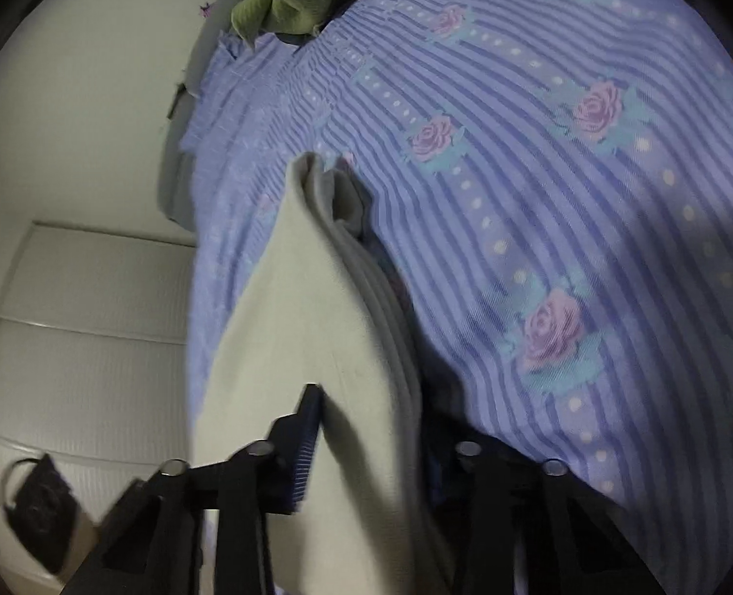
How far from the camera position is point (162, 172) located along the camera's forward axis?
146.8 cm

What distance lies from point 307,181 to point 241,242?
0.680 feet

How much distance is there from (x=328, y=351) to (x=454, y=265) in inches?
2.34

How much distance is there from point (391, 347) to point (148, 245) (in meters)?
2.67

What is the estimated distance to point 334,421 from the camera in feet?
0.34

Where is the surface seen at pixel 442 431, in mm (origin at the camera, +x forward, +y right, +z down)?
(80, 23, 39)

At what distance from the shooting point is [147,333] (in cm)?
165.8

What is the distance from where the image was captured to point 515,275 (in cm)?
6.6

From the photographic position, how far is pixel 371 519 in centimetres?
8.2

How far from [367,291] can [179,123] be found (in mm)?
1817

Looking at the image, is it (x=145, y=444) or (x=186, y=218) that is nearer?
(x=145, y=444)

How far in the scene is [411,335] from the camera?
0.328 ft

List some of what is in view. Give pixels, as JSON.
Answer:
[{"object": "white wardrobe", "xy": [82, 342]}]

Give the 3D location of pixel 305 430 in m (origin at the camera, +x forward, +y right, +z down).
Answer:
(0.086, -0.019, 0.042)

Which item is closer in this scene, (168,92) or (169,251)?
(168,92)

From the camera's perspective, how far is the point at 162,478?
0.189 ft

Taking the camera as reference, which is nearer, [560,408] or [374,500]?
[560,408]

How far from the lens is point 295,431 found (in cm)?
8.4
